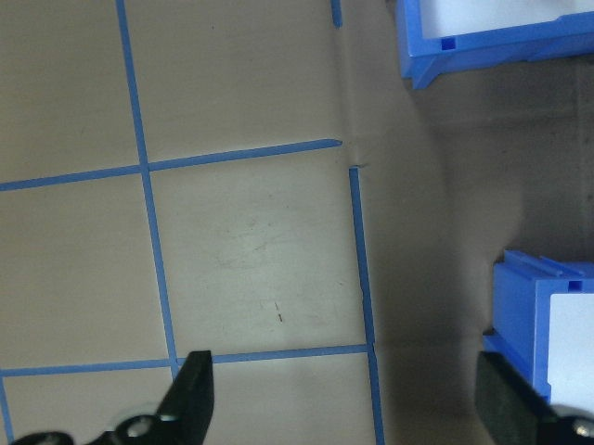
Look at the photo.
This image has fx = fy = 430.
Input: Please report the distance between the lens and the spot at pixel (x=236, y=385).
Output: approximately 52.3 cm
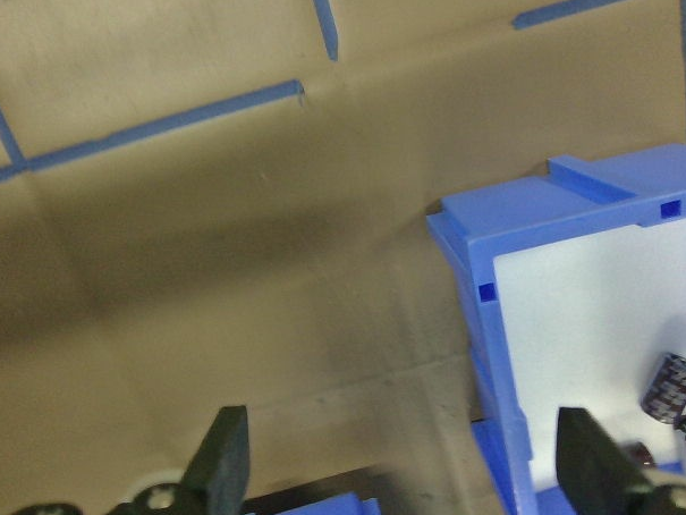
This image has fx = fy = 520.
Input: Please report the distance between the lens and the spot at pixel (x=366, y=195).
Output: approximately 39.1 cm
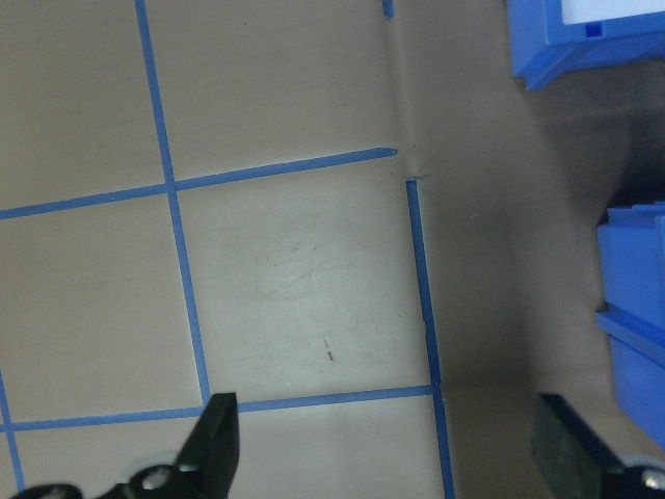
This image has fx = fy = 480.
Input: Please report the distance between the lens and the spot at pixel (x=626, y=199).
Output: approximately 44.0 cm
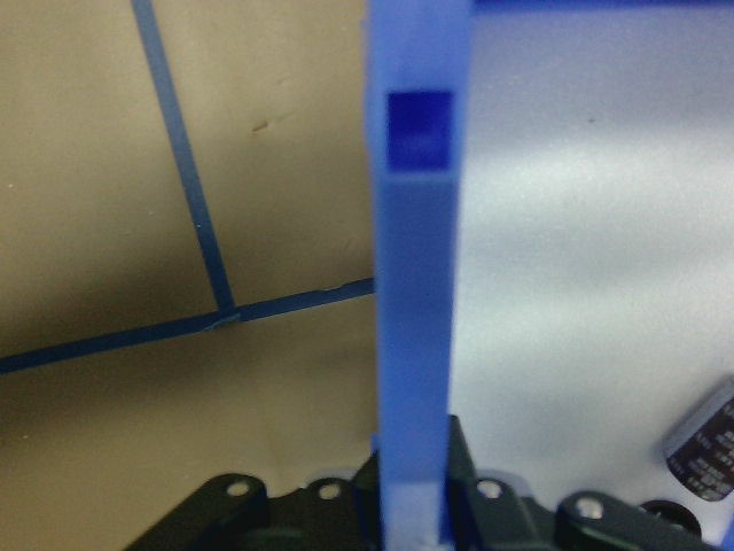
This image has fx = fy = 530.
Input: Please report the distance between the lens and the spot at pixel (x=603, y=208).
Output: approximately 19.7 cm
